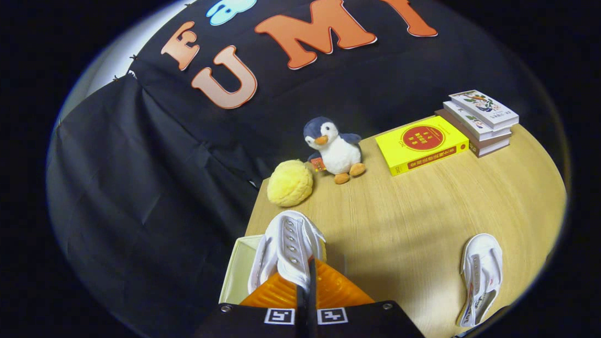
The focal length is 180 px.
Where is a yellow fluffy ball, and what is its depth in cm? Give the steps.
Pixel: (290, 183)
Endpoints: (266, 183), (314, 183)
Size in pixels = 314 - 266 = 48 px
Actual size ≈ 15.2 cm
Distance = focal length × actual size / size in pixels = 180 × 15.2 / 48 = 57.0 cm
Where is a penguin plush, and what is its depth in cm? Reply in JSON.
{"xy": [333, 149], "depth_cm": 51.6}
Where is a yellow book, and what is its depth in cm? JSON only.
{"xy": [421, 144], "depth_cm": 43.8}
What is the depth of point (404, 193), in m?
0.412
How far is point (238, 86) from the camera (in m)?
0.630
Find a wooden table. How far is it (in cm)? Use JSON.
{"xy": [415, 218], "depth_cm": 35.2}
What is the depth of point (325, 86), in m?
0.594
